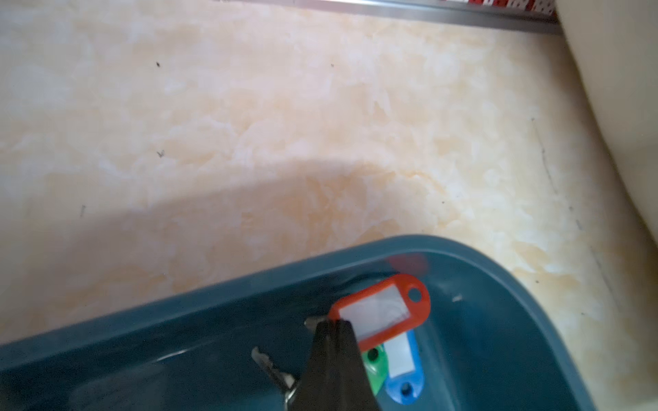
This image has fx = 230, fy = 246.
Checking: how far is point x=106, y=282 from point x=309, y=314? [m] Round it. 0.11 m.
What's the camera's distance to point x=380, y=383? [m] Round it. 0.11 m.
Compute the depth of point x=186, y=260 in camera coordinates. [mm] 127 mm.
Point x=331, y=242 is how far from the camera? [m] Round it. 0.14 m.
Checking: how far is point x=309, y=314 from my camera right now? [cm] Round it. 12 cm.
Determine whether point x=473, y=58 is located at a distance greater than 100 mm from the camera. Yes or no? Yes.
